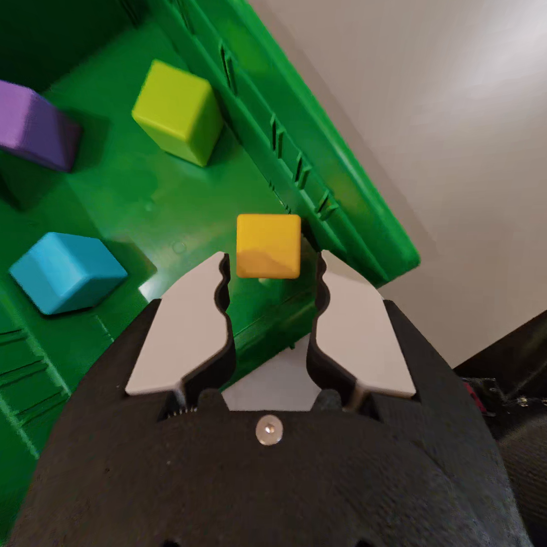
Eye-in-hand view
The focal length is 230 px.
the blue cube at pixel (x=66, y=272) depth (from camera): 15 cm
the green bin at pixel (x=349, y=183) camera range: 9 cm
range to the purple block at pixel (x=32, y=124): 16 cm
the lime cube at pixel (x=177, y=111) depth: 15 cm
camera distance difference the spot at pixel (x=403, y=152) vs the yellow cube at pixel (x=268, y=246): 4 cm
the spot at pixel (x=111, y=314) camera depth: 19 cm
lens-to-spot at pixel (x=509, y=144) distance: 18 cm
closer to camera (the spot at pixel (x=336, y=86) vs the spot at pixel (x=281, y=151)): The spot at pixel (x=281, y=151)
